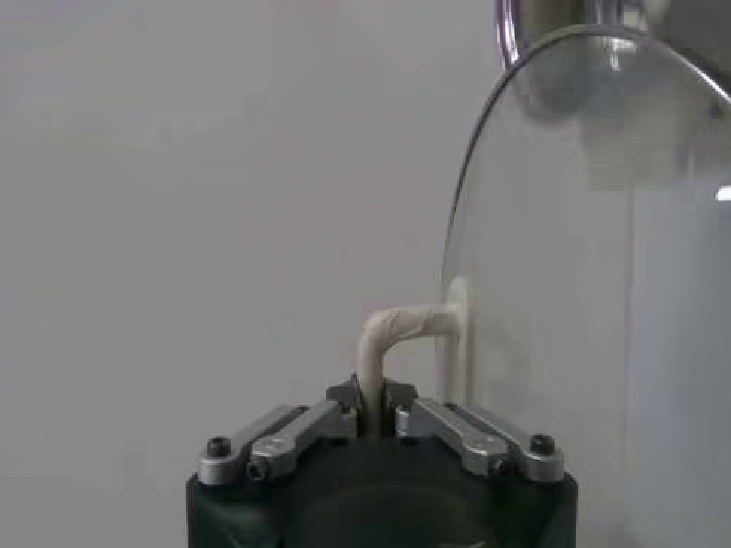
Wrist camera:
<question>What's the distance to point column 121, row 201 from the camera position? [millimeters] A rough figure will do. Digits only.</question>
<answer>560</answer>
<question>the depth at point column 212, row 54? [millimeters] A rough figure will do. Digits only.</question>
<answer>557</answer>
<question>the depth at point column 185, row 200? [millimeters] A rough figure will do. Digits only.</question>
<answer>566</answer>
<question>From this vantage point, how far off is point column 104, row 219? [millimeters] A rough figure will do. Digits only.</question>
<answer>560</answer>
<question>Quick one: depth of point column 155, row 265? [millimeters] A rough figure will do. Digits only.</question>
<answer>567</answer>
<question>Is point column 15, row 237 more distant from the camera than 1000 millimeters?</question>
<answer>No</answer>
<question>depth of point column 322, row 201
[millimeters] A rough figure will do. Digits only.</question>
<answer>580</answer>
